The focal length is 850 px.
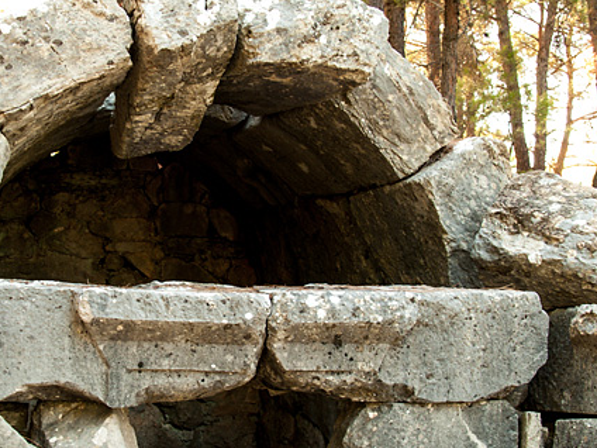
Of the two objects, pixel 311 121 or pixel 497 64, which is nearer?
pixel 311 121

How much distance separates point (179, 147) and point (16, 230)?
1.72 m

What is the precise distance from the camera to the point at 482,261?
13.6 ft

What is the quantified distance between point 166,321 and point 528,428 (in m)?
1.71

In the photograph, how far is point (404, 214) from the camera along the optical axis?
4.36 m

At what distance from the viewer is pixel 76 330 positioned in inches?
125

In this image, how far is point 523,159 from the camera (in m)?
7.27

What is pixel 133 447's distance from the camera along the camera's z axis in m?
3.41

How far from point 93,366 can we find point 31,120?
1166 mm

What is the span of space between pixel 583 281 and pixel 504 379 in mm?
582

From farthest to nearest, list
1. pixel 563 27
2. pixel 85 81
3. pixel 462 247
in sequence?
1. pixel 563 27
2. pixel 462 247
3. pixel 85 81

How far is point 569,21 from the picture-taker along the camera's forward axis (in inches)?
303

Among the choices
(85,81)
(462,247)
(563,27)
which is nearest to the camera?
(85,81)

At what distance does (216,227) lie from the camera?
6.10 metres

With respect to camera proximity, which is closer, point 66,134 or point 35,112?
point 35,112

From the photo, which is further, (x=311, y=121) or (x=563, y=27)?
(x=563, y=27)

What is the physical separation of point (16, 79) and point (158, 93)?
647 mm

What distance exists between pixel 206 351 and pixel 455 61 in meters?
3.41

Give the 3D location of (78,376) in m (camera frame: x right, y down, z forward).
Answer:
(-0.85, 0.59, 3.17)

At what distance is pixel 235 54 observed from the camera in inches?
151

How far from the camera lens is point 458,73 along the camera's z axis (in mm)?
6827

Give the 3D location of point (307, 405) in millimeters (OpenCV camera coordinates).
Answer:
(56, 1120, 5223)

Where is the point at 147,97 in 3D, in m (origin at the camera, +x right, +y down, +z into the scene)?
(-0.69, -0.57, 3.84)
